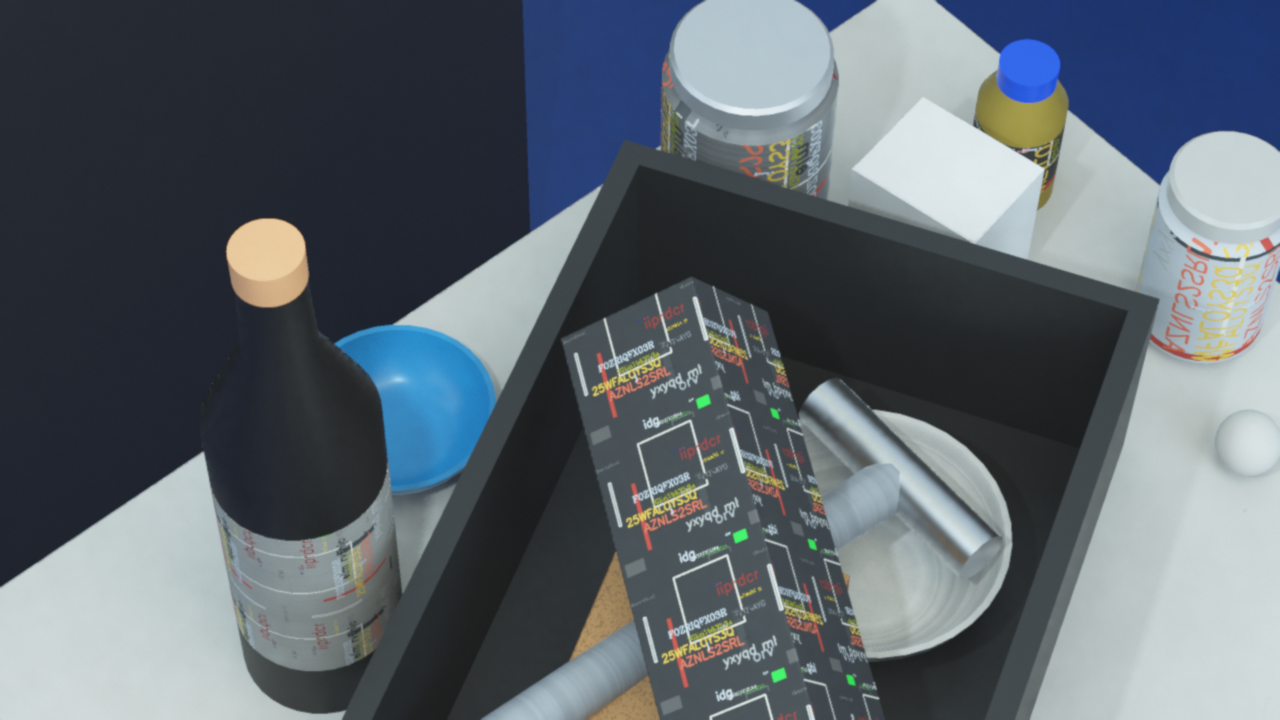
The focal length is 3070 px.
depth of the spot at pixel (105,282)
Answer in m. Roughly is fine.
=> 2.0 meters.
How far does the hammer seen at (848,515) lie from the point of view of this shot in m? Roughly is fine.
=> 1.4 meters.
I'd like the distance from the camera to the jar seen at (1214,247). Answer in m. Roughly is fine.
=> 1.4 meters.
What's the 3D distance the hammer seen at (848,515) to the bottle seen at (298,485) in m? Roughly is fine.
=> 0.3 meters.
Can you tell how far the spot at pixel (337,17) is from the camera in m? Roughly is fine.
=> 2.0 meters.
